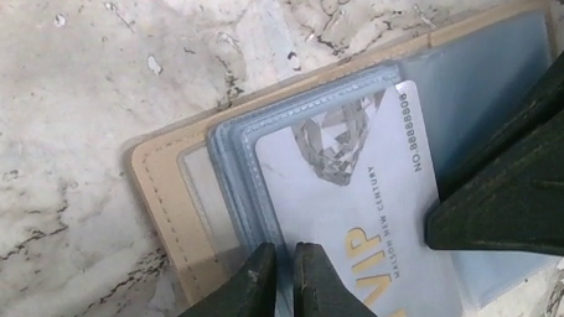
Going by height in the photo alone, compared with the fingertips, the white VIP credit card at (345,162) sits higher.
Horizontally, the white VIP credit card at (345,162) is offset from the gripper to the right.
